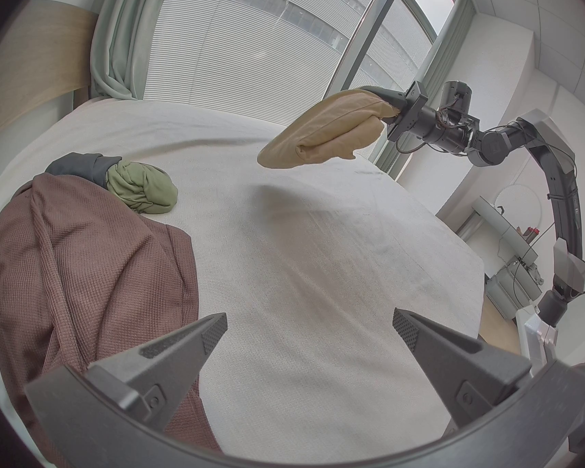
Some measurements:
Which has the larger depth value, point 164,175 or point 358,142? point 164,175
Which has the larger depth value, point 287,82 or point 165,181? point 287,82
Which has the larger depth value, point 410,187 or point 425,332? point 410,187
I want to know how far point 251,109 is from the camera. 41.8 in
